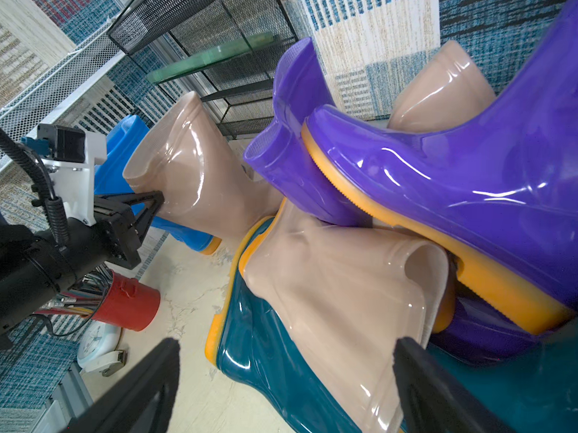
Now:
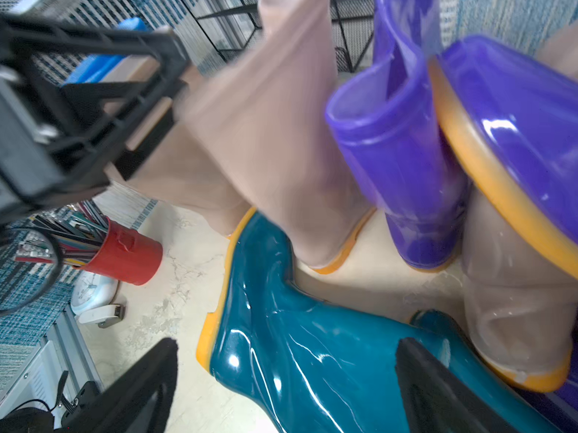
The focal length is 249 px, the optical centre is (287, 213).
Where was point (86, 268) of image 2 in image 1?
[93, 317]
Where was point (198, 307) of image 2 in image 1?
[193, 338]
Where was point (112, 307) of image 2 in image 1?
[116, 353]
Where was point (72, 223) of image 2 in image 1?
[82, 279]
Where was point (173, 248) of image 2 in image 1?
[169, 292]
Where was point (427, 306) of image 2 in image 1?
hidden
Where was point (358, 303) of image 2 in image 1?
hidden
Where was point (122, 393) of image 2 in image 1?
on the gripper
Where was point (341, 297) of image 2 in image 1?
hidden
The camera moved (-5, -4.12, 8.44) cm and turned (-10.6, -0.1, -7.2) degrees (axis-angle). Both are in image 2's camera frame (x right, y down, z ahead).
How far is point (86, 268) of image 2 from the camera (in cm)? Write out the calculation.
In image 1: (93, 317)
Lens distortion: small, but non-square pixels can throw off triangulation
Depth by eye ≈ 42.2 cm
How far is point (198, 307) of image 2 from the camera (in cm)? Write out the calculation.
In image 1: (193, 338)
Lens distortion: small, but non-square pixels can throw off triangulation
Depth by eye ≈ 42.3 cm
